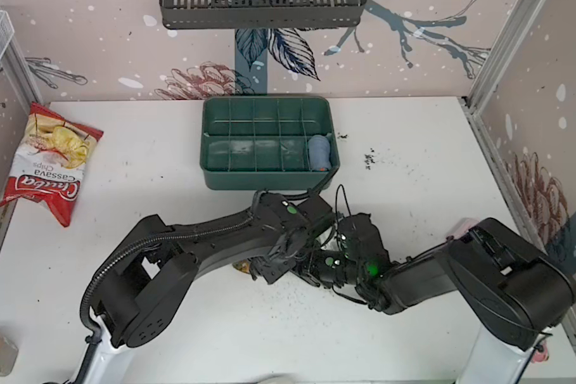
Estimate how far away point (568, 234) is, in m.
0.93
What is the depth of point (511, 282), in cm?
51.3
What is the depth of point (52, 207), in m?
1.00
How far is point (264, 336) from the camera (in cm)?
85.1
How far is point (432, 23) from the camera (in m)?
1.09
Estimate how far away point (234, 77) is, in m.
1.21
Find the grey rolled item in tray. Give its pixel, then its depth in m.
(319, 148), 1.040 m
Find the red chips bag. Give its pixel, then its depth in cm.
(54, 149), 105.2 cm
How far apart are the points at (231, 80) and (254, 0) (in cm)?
23.4
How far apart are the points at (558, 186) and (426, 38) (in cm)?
43.8
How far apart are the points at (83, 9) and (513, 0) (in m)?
0.98
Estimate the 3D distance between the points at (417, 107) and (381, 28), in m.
0.25
